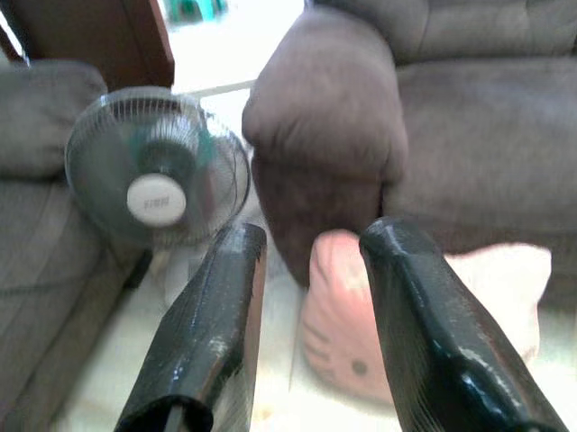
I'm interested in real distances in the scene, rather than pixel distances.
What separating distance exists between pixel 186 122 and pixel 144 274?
20.79 inches

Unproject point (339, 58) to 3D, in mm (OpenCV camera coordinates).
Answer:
(85, -270, 635)

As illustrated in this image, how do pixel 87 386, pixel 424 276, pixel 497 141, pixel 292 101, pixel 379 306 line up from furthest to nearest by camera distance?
pixel 87 386 > pixel 497 141 > pixel 292 101 > pixel 379 306 > pixel 424 276

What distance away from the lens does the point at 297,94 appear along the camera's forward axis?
0.528 m

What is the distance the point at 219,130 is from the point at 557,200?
568mm

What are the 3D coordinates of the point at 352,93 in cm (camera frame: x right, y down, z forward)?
(9.2, -18.0, 54.6)

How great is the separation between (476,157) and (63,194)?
2.406 feet

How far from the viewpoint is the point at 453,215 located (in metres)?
0.592

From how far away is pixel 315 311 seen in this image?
68.9 cm

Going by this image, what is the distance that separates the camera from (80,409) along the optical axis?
0.790 metres

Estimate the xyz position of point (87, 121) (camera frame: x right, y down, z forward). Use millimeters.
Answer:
(-342, -155, 618)

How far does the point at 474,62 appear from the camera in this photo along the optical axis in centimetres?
86.0

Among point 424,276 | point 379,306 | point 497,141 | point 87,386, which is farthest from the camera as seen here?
point 87,386

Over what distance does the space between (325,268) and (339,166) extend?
20.3 centimetres

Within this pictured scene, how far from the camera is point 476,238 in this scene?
23.93 inches

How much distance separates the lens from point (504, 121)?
638 millimetres

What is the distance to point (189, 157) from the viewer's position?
2.294 ft

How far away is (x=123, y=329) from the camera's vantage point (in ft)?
2.980

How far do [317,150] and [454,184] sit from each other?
0.236 meters

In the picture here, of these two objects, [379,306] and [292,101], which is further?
[292,101]

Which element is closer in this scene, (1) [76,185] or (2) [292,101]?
(2) [292,101]

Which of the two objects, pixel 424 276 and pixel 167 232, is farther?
pixel 167 232

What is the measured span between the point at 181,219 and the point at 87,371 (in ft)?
1.574
